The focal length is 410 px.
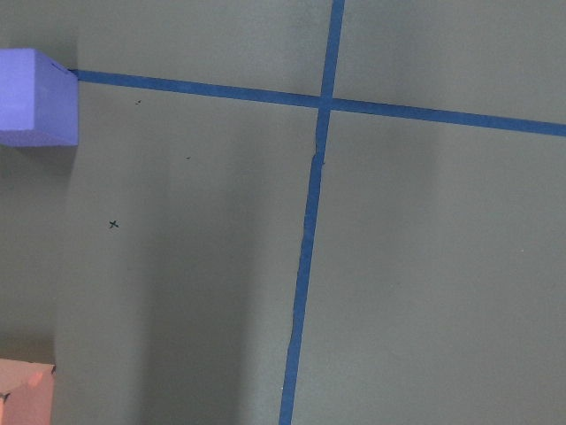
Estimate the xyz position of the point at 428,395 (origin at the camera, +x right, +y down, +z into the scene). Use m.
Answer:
(0.120, 0.153, 0.339)

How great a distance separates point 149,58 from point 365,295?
27.3 cm

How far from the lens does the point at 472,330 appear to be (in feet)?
1.12

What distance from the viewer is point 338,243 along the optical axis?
13.56 inches

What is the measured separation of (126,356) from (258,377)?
11.3 cm

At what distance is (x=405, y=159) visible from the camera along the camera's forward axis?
34.5 cm

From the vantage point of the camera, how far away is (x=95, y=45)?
1.161ft

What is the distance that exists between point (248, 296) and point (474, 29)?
29.7cm

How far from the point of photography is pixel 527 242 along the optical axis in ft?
1.12

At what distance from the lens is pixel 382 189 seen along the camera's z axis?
34.5 cm

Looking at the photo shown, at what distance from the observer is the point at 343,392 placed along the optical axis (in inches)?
13.41

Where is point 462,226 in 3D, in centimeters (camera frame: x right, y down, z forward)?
(14.9, 1.3, 34.3)

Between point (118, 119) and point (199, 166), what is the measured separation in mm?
80

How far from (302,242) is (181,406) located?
6.73 inches

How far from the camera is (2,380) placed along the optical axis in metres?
0.31

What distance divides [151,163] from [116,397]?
200 mm

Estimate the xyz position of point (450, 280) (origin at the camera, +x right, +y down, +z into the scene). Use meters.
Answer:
(0.139, 0.058, 0.342)

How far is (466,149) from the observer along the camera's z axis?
345 millimetres
